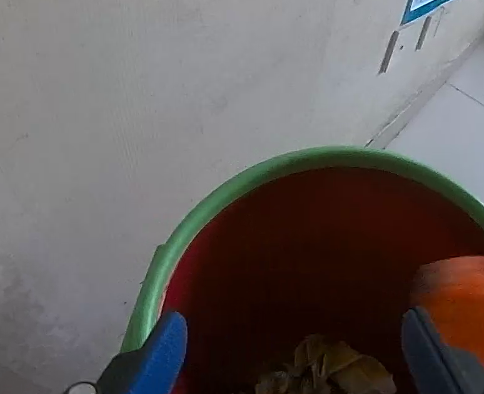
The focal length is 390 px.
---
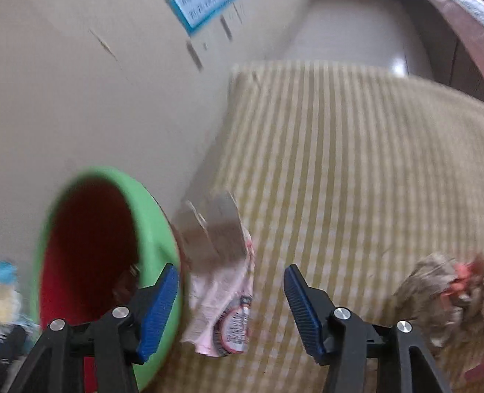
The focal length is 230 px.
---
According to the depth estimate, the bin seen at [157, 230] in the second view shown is 15.5 cm from the camera.
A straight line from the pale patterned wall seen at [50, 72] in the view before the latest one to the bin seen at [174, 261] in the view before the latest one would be 13.1 cm long.
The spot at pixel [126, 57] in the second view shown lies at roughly 33.1 cm from the camera.
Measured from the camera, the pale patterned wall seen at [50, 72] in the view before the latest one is 19.5 cm away.
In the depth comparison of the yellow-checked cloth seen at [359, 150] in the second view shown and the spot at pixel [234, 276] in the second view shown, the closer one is the spot at pixel [234, 276] in the second view shown.
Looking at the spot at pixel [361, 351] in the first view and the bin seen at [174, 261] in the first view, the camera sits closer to the bin seen at [174, 261] in the first view.
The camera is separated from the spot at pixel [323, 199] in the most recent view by 15.1 cm.
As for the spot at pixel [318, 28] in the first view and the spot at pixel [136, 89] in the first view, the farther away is the spot at pixel [318, 28] in the first view.
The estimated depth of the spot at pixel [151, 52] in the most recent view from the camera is 37.5 cm.
